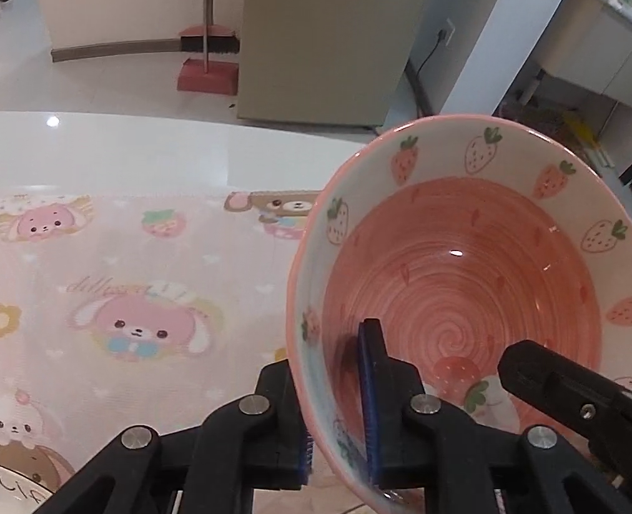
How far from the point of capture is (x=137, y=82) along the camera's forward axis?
129.6cm

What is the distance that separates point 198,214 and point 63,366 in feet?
0.437

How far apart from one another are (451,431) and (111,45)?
1.803 m

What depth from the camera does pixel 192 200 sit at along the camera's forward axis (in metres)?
0.252

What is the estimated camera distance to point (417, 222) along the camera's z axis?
0.130 m

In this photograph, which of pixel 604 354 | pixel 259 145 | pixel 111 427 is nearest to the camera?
pixel 604 354

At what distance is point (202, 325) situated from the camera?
21.3 centimetres

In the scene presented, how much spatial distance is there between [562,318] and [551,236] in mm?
32

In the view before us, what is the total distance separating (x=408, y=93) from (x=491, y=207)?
1585mm

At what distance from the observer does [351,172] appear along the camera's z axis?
98 millimetres

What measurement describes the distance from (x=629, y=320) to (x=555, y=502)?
0.085m

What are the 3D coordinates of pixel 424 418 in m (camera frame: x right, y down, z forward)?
(0.022, 0.034, 0.074)

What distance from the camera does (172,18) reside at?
4.060ft

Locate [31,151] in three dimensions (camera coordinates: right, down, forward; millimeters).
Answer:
(-239, -82, 247)

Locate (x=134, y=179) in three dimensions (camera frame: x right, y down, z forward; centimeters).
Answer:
(-13.2, -5.4, 25.2)

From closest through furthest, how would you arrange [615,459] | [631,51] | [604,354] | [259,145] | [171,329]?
[615,459], [604,354], [171,329], [259,145], [631,51]

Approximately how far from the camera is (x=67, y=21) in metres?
1.146

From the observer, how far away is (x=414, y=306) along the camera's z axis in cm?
13.7

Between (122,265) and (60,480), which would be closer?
(60,480)

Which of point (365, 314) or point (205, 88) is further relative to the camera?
point (205, 88)

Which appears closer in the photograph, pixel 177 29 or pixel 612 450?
pixel 612 450

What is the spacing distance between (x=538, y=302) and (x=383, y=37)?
1073 mm

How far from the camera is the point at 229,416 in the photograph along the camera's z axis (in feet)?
0.252
